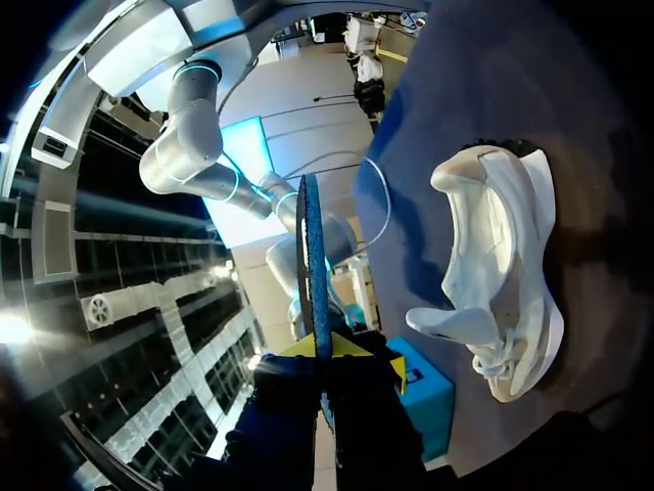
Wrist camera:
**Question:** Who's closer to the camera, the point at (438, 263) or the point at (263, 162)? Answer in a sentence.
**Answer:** I'd say the point at (438, 263).

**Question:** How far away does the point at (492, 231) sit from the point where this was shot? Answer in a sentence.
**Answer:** It's roughly 0.18 metres from the lens.

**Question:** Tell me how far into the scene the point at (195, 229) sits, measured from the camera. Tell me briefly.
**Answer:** Close to 4.54 metres.

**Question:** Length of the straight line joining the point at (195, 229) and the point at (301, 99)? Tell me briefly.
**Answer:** Around 4.01 metres, point to point.

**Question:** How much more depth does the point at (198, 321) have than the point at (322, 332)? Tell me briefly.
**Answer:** Around 3.89 metres deeper.

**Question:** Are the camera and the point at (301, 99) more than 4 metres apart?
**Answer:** Nope.

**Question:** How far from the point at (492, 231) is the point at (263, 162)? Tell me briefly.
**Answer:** About 1.65 metres apart.

